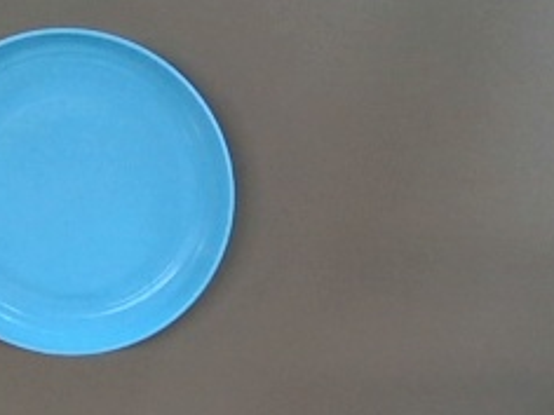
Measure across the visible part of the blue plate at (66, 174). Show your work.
Real span ≈ 20.1 cm
Opposite edges: (68, 29), (68, 352)
Span in pixels = 352 - 29 = 323 px
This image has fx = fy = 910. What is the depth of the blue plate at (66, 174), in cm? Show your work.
Depth = focal length · real span / span in pixels = 910 · 20.1 / 323 = 56.6 cm
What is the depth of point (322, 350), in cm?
60.1
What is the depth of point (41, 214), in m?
0.570
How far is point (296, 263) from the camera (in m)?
0.585
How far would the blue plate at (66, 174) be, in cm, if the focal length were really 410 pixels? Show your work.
Depth = focal length · real span / span in pixels = 410 · 20.1 / 323 = 25.5 cm
